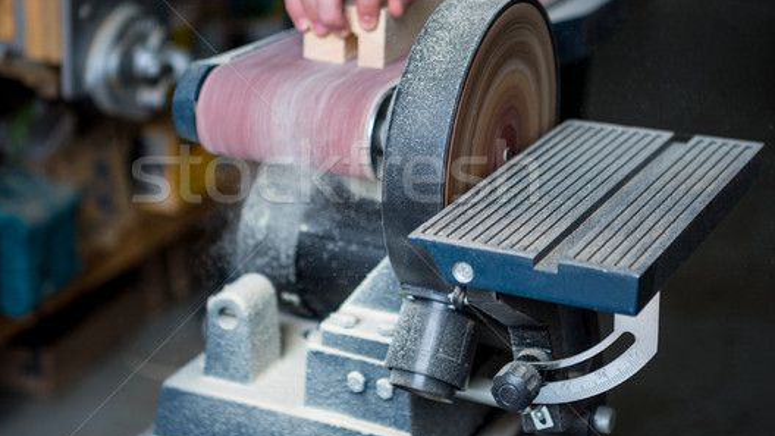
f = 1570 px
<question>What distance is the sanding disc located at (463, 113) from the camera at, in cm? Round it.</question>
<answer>115 centimetres</answer>
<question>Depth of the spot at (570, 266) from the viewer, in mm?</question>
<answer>1046 millimetres</answer>
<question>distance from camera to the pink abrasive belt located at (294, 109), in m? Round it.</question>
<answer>1.28 metres</answer>
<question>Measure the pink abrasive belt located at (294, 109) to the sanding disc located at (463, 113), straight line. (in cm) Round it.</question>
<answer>18 centimetres</answer>
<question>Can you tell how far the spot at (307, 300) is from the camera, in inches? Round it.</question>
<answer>53 inches</answer>
